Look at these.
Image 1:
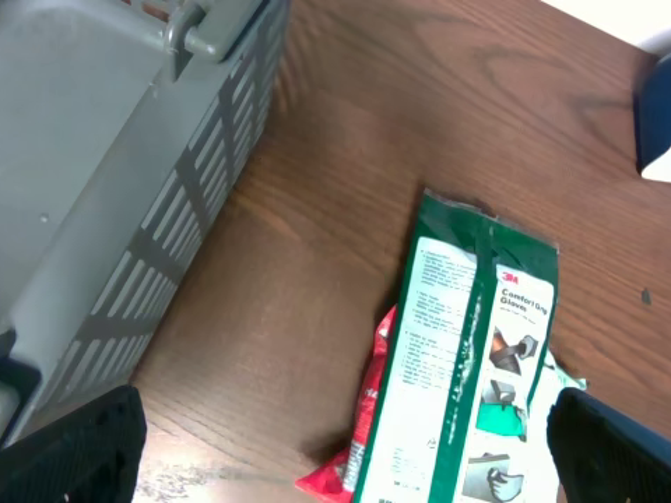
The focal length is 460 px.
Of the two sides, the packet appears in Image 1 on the right.
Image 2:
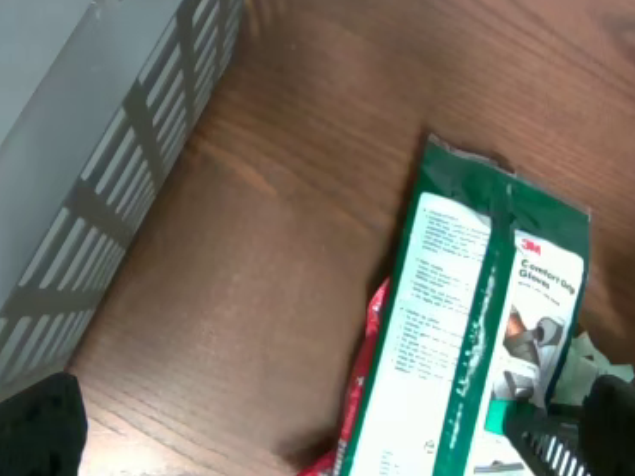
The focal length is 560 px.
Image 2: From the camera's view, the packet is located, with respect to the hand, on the right.
